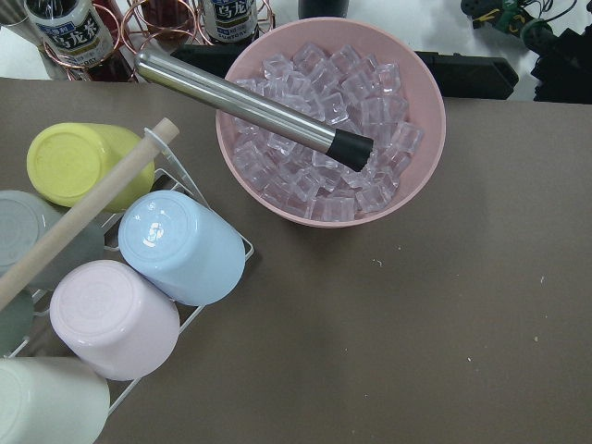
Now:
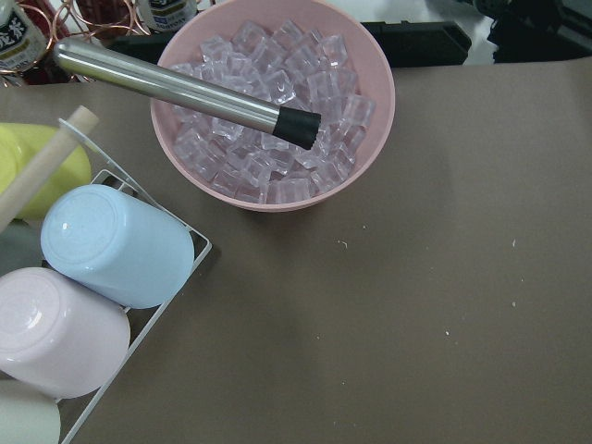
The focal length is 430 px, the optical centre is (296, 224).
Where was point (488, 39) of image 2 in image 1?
[532, 73]
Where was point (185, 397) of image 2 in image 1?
[217, 390]
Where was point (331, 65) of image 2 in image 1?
[384, 91]
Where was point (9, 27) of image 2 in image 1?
[84, 27]
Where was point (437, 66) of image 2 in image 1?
[483, 98]
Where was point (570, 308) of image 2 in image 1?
[590, 345]
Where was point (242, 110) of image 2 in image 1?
[301, 129]
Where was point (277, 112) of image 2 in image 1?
[333, 134]
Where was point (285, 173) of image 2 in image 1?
[331, 190]
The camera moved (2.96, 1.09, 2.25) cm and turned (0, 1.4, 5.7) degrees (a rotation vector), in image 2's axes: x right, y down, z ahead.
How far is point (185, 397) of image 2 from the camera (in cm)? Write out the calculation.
In image 1: (217, 390)
Lens distortion: small
Corrected for the turn = (217, 390) rotated by (0, -1.4, -5.7) degrees = (223, 398)
Parallax in x = 223 - 185 = 38 px
Pixels from centre = 223 - 296 = -73 px
Depth = (focal length * move right - pixels from centre * move ahead) / parallax = (430 * 2.96 - (-73) * 2.25) / 38 = (1272.8 - (-164.25)) / 38 = 1437.05 / 38 = 37.8 cm
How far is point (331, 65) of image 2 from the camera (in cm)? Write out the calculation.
In image 1: (384, 91)
Lens distortion: small
Corrected for the turn = (384, 91) rotated by (0, -1.4, -5.7) degrees = (360, 84)
Parallax in x = 360 - 331 = 29 px
Pixels from centre = 360 - 296 = 64 px
Depth = (focal length * move right - pixels from centre * move ahead) / parallax = (430 * 2.96 - 64 * 2.25) / 29 = (1272.8 - 144) / 29 = 1128.8 / 29 = 38.9 cm
